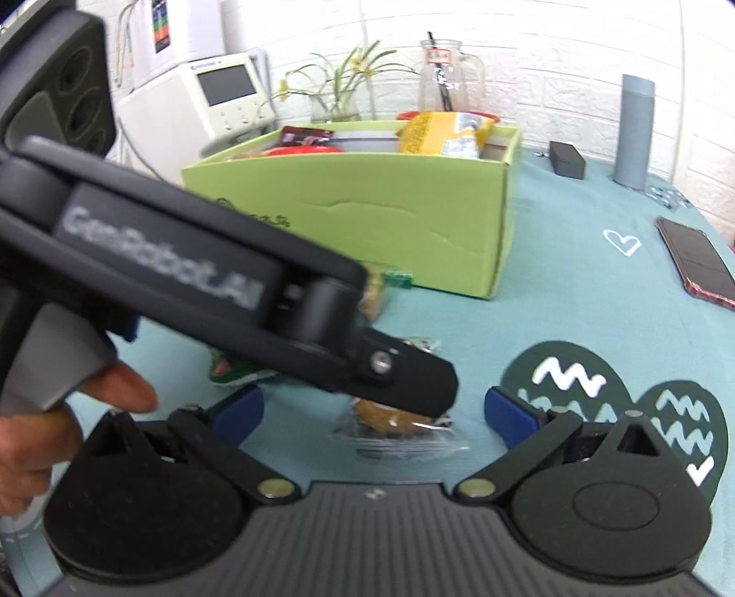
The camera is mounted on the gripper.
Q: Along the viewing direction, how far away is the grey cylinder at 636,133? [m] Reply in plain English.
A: Relative to the camera, the grey cylinder at 636,133 sits at a depth of 0.359 meters.
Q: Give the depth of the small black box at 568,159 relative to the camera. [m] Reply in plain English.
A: Looking through the camera, the small black box at 568,159 is about 0.422 meters away.
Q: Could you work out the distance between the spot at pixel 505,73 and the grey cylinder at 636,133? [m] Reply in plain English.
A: Taking depth into account, the spot at pixel 505,73 and the grey cylinder at 636,133 are 0.292 meters apart.
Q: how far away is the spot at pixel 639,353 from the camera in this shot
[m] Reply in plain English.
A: The photo places the spot at pixel 639,353 at a depth of 0.165 meters.
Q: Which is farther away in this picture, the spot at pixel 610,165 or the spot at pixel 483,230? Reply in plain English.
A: As for the spot at pixel 610,165 and the spot at pixel 483,230, the farther away is the spot at pixel 610,165.
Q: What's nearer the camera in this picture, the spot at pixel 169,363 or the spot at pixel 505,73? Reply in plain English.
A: Between the spot at pixel 169,363 and the spot at pixel 505,73, the lens is nearest to the spot at pixel 169,363.
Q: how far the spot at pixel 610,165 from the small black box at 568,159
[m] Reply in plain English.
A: From the spot at pixel 610,165 to the small black box at 568,159 it is 0.196 meters.
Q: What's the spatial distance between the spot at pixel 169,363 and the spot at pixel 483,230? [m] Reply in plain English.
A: The straight-line distance between the spot at pixel 169,363 and the spot at pixel 483,230 is 0.214 meters.
